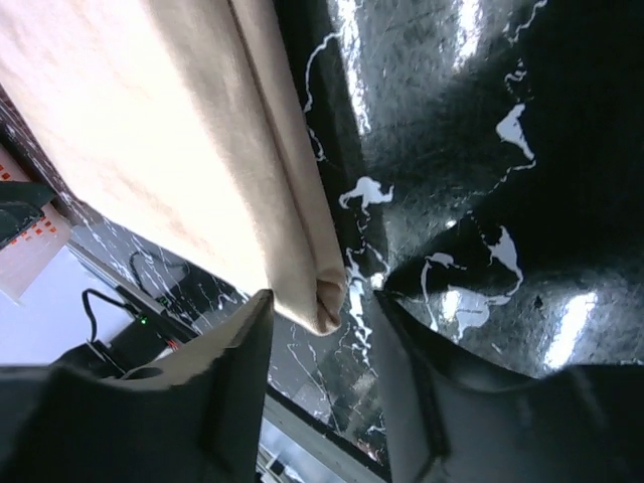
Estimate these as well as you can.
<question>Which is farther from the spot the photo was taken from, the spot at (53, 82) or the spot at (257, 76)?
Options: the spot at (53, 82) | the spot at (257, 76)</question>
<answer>the spot at (53, 82)</answer>
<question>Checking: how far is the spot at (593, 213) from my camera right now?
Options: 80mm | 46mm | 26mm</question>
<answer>80mm</answer>
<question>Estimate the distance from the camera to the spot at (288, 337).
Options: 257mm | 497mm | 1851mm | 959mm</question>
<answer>257mm</answer>
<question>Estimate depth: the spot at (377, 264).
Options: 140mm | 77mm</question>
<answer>140mm</answer>
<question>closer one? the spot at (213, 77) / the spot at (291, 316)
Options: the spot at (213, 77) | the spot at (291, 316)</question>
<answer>the spot at (213, 77)</answer>
